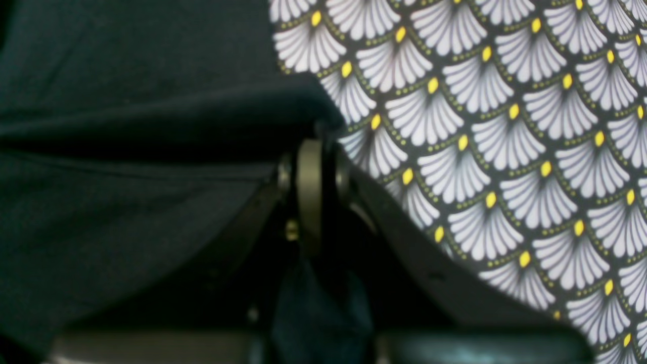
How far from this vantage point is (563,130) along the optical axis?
0.418 feet

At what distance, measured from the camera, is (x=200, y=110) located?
11.1cm

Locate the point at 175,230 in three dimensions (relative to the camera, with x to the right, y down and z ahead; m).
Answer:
(-0.063, 0.020, 0.117)

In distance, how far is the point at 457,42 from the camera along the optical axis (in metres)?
0.13

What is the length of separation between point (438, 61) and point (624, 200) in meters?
0.11

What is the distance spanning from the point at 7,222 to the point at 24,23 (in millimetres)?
94

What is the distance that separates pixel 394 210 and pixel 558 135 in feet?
0.34

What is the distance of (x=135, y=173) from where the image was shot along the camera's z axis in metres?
0.12

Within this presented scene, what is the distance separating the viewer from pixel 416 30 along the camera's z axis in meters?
0.13

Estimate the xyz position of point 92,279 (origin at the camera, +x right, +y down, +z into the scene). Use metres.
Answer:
(-0.097, 0.041, 0.115)

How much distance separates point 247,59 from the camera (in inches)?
5.11

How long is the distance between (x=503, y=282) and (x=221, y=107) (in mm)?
140

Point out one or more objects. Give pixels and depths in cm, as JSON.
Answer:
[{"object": "dark T-shirt", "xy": [126, 151], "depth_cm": 11.7}]

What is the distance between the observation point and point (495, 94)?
129 mm

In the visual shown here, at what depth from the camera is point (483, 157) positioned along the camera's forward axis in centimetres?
12.6
